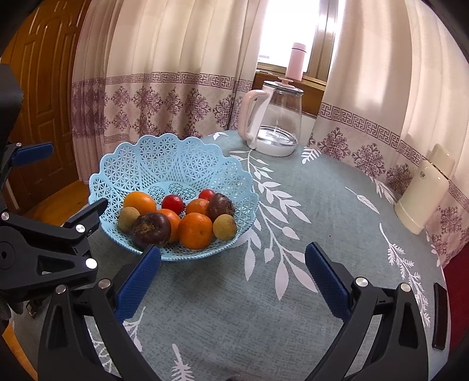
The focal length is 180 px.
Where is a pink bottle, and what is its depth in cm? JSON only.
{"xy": [298, 50], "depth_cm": 47.4}
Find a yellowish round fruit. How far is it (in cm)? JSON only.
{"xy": [225, 228], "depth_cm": 18.1}
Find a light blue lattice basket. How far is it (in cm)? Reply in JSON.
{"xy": [161, 166], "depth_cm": 27.9}
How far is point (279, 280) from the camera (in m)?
0.187
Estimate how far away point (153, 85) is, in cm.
63.5
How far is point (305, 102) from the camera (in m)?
0.560
